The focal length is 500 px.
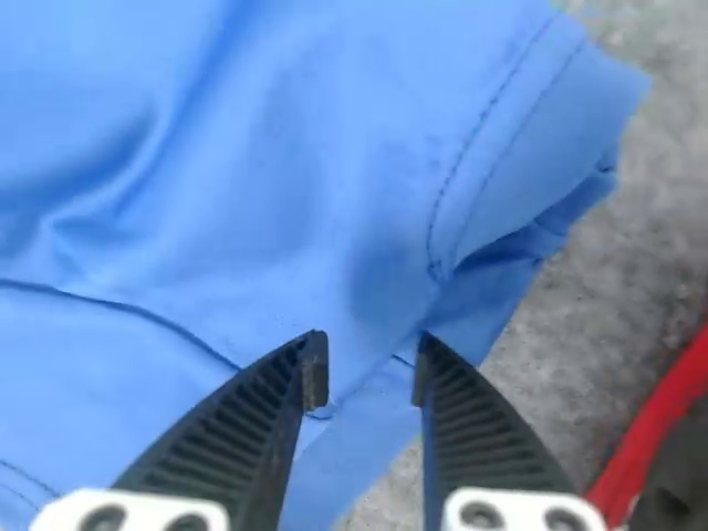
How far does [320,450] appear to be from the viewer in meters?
0.171

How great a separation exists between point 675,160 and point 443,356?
95mm

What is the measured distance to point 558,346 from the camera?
16.4cm

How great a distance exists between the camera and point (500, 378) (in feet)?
0.547

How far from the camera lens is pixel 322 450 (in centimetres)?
17.2

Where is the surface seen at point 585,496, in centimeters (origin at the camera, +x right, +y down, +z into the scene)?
(8.0, 8.3, 18.1)

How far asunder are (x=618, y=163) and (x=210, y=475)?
0.136 m

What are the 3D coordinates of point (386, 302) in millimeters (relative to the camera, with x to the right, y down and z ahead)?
(6, 10, 142)

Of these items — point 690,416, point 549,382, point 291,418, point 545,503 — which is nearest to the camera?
point 545,503

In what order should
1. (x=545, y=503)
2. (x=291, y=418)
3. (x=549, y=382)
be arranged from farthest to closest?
1. (x=549, y=382)
2. (x=291, y=418)
3. (x=545, y=503)

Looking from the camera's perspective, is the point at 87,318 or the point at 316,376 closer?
the point at 316,376

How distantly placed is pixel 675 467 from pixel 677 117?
9.6 cm

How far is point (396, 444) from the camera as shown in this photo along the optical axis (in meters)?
0.172

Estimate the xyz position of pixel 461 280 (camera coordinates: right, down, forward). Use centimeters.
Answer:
(2.7, 0.4, 14.1)

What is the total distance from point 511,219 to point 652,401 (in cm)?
9.2

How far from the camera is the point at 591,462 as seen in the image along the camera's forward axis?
0.178 meters

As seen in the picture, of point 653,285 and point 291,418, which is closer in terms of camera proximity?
point 291,418

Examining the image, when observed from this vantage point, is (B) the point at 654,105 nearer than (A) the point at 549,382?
Yes

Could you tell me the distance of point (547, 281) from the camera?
157mm

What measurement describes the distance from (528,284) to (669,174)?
55 millimetres

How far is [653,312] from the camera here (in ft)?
0.531

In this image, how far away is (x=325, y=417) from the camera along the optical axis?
168mm

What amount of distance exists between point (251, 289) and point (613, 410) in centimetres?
12.9
